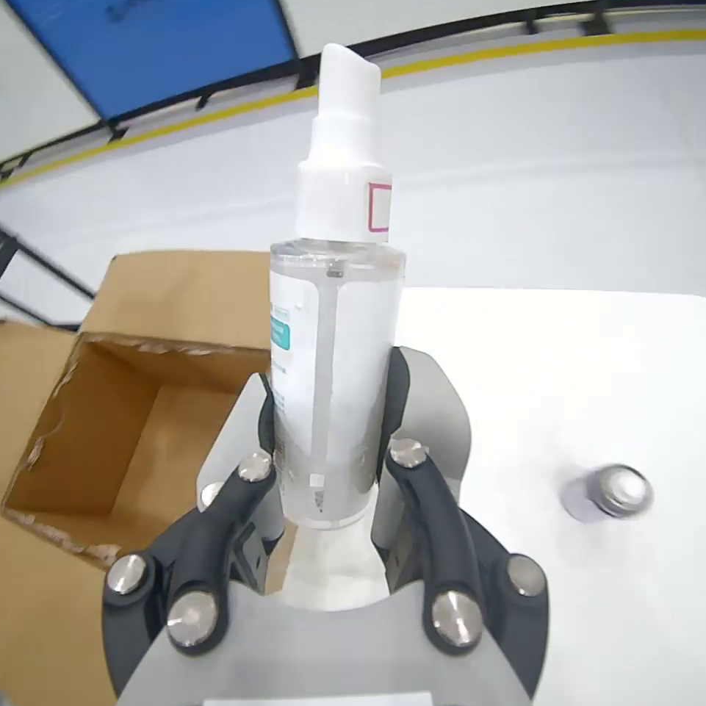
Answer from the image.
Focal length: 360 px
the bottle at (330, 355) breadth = 4 cm
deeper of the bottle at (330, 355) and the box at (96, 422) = the box
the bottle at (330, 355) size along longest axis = 14 cm
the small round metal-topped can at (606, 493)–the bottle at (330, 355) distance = 31 cm
